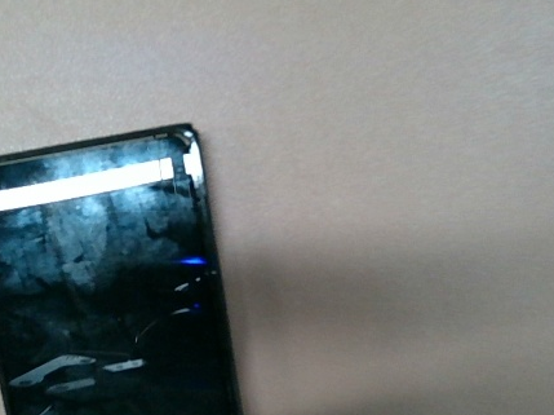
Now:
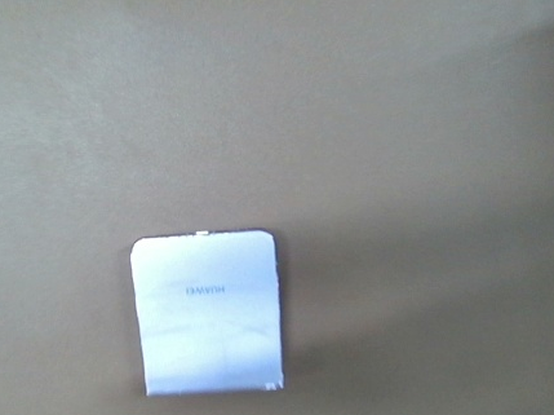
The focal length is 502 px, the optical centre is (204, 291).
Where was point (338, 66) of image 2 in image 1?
[410, 14]
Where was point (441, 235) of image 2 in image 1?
[551, 321]
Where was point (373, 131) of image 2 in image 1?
[458, 132]
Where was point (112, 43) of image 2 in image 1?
out of view
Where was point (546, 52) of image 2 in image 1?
out of view
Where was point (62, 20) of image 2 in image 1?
out of view
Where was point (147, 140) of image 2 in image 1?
[68, 104]
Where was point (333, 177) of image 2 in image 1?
[382, 204]
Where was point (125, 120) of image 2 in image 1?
[32, 66]
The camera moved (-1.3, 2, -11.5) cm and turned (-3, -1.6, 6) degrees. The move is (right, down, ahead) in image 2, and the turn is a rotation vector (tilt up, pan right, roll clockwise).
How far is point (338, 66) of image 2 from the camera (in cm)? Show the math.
In image 1: (410, 14)
Lens distortion: small
Corrected for the turn = (410, 14) rotated by (3, 1.6, -6) degrees = (401, -47)
Shift in y = -47 - 66 = -113 px
Pixels from centre = -47 - 291 = -338 px
Depth = (focal length · move down - pixels from centre · move ahead) / shift = (502 · 2 - (-338) · (-11.5)) / (-113) = (1004 - 3887) / (-113) = -2883 / (-113) = 25.5 cm
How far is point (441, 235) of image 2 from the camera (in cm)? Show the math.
In image 1: (551, 321)
Lens distortion: small
Corrected for the turn = (551, 321) rotated by (3, 1.6, -6) degrees = (572, 257)
Shift in x = 572 - 441 = 131 px
Pixels from centre = 572 - 204 = 368 px
Depth = (focal length · move right - pixels from centre · move ahead) / shift = (502 · (-1.3) - 368 · (-11.5)) / 131 = (-652.6 - (-4232)) / 131 = 3579.4 / 131 = 27.3 cm
